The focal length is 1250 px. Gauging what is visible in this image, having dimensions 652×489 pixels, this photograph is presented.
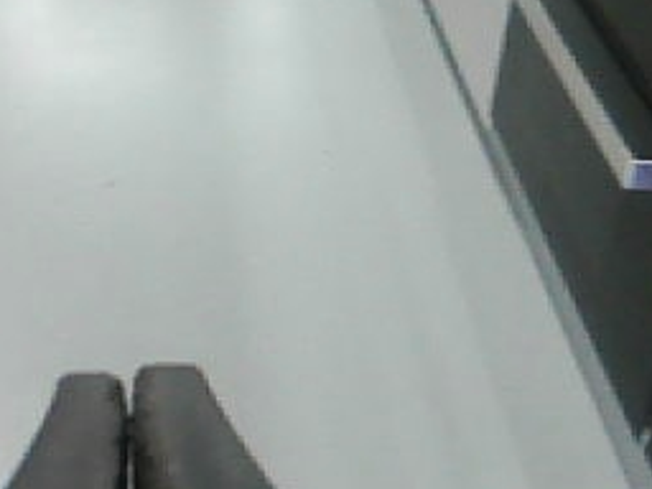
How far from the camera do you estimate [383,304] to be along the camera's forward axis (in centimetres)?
160.2

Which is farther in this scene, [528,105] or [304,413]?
[528,105]

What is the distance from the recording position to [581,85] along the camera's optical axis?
130.9cm

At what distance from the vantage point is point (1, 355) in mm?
1498

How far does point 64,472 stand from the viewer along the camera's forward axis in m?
0.103

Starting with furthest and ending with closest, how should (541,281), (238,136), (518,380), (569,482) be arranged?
(238,136)
(541,281)
(518,380)
(569,482)

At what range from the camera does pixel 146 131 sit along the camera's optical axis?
1916 millimetres

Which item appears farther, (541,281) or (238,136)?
(238,136)

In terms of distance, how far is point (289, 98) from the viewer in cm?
204.4

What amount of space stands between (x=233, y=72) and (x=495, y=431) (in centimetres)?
87.7

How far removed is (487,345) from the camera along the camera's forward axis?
1.552m

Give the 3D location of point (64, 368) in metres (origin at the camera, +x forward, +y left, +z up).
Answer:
(1.485, 0.308, -0.149)

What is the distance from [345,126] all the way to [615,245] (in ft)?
2.257

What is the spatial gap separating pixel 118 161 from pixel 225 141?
17.1 cm

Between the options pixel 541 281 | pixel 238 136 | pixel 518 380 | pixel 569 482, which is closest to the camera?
pixel 569 482

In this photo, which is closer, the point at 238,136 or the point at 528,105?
the point at 528,105

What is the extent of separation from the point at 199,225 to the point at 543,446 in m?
0.551

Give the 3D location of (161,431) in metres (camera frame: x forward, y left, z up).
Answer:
(0.112, 0.014, -0.016)

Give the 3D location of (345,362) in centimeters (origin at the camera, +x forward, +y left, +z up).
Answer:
(152.3, -2.0, -13.9)

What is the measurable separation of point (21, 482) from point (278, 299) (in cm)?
152.1

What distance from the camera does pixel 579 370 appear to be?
1.557 meters

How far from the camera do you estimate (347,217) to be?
1.726 metres

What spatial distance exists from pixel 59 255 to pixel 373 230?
0.419 meters
